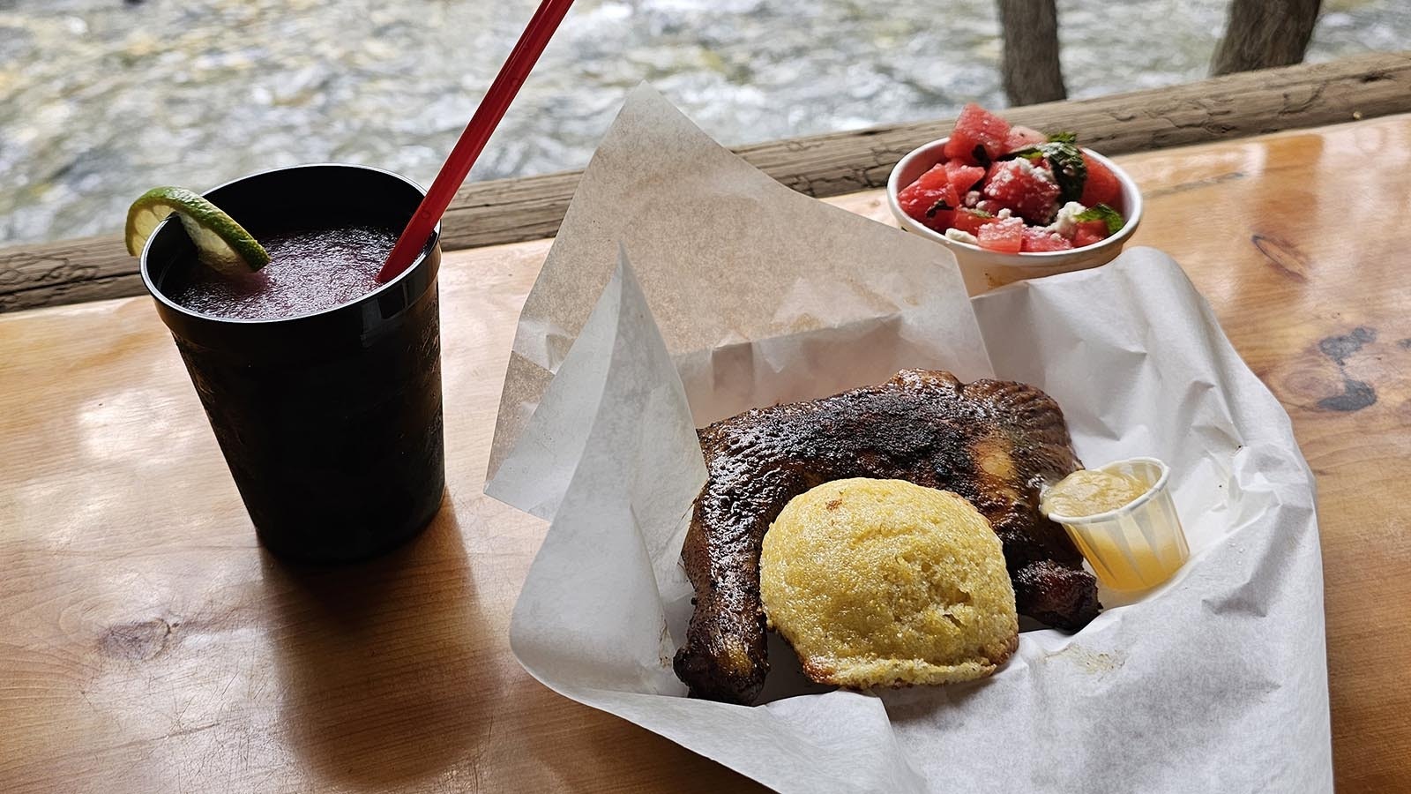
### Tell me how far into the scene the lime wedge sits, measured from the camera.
0.532 m

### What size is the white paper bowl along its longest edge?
0.089 m

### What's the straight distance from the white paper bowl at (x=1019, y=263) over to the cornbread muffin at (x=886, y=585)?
0.176 m

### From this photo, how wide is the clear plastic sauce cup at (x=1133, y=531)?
0.043 m

